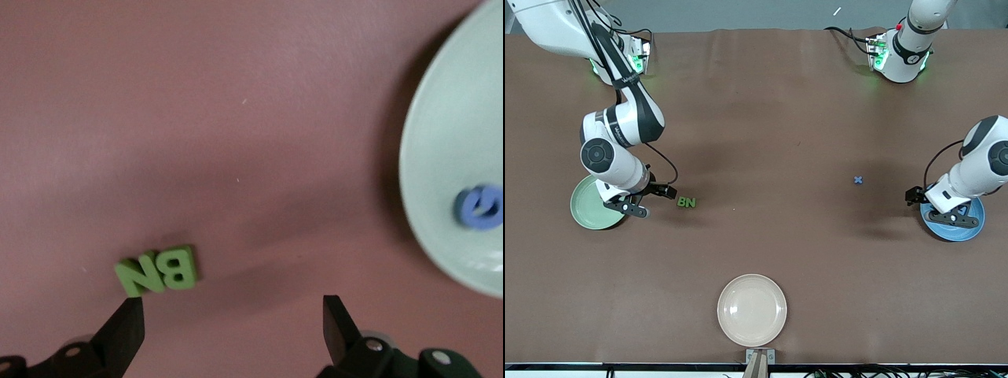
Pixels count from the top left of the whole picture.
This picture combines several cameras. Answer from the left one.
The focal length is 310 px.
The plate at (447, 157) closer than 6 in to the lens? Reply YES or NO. NO
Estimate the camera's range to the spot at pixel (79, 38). 8 in
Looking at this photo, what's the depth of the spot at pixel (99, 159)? 8 in
